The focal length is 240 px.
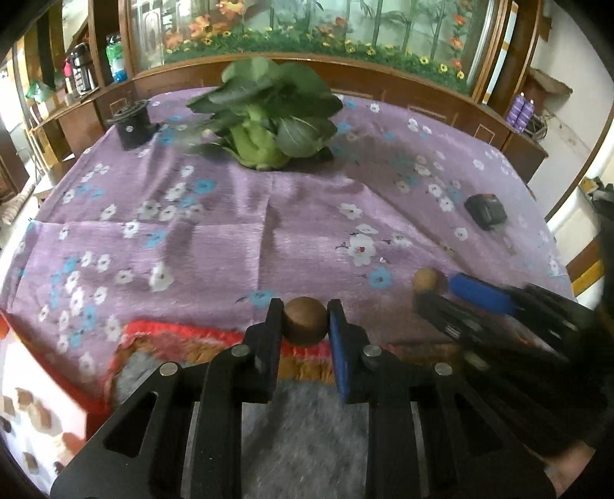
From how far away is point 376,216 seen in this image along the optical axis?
0.204m

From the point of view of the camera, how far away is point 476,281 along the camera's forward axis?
0.457 feet

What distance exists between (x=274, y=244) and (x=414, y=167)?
0.724 ft

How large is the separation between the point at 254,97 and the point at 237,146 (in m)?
0.063

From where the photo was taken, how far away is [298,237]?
0.627ft

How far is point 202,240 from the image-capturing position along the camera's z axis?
18.5cm

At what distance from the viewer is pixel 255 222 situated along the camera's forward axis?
19.5 cm

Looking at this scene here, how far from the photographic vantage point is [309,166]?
0.240 meters

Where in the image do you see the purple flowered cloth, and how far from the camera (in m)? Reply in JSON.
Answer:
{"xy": [230, 238], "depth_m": 0.187}

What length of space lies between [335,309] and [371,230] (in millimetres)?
102

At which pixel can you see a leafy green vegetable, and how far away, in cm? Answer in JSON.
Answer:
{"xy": [265, 115], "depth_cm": 19.0}

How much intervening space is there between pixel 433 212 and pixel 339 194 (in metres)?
0.109

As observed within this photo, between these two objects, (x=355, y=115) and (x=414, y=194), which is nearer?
(x=414, y=194)

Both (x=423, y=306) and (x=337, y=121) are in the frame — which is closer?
(x=423, y=306)

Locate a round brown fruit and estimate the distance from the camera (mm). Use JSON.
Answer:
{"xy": [305, 321], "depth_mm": 105}

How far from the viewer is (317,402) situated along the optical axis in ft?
0.392

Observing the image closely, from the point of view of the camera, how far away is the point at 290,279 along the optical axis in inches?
6.69

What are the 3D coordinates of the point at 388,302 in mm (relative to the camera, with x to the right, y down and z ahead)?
(62, 38, 164)

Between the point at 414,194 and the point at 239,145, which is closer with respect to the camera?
the point at 239,145

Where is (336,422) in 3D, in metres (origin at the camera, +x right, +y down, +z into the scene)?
(0.019, 0.102, 0.114)
